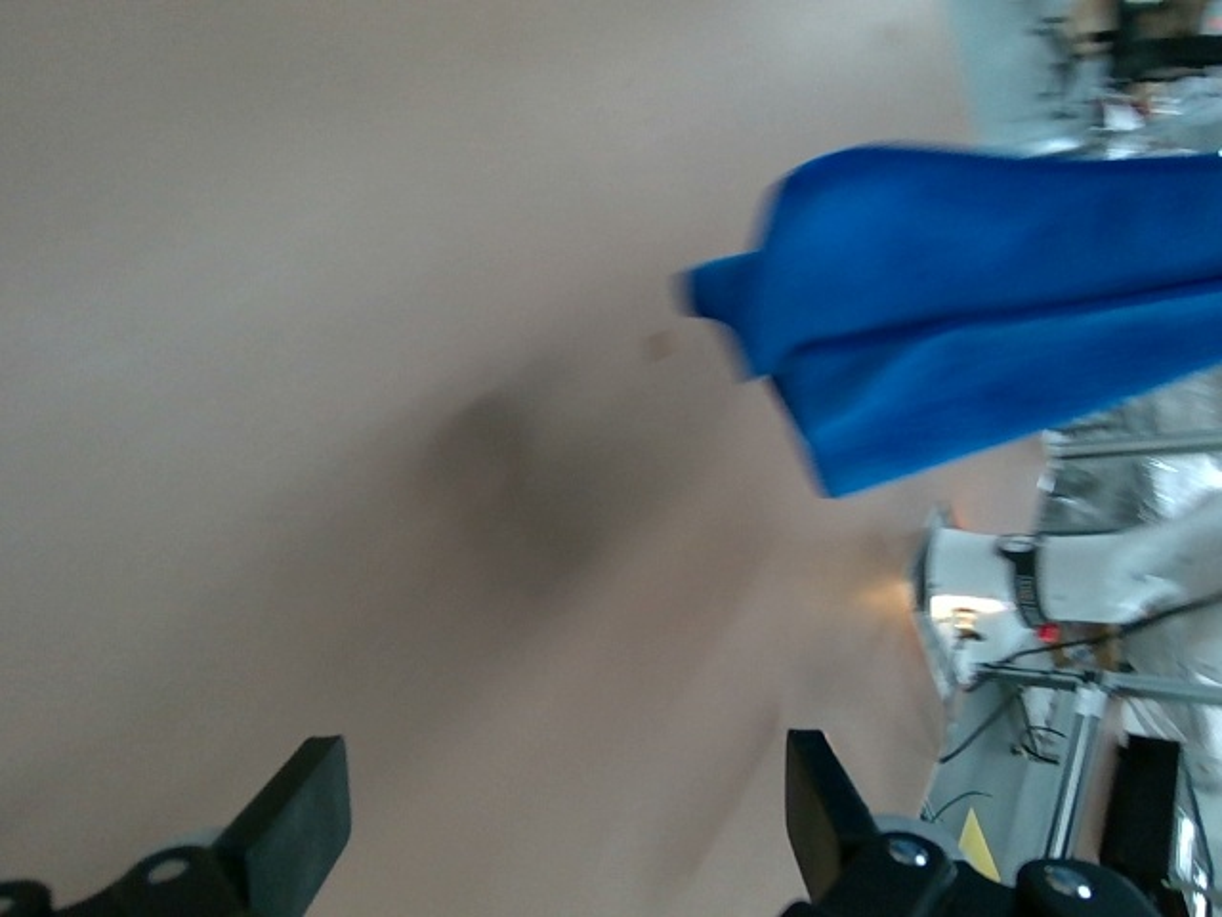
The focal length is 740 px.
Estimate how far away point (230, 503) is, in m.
0.408
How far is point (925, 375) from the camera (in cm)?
33.8
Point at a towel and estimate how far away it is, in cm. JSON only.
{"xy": [936, 304], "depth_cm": 32.8}
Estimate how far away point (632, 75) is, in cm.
68.5
